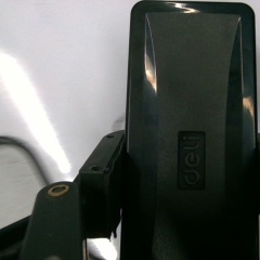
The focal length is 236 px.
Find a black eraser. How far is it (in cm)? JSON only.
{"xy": [191, 134], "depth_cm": 7.6}
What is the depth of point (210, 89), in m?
0.078
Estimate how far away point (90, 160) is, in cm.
7.0
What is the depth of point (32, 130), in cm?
11.6
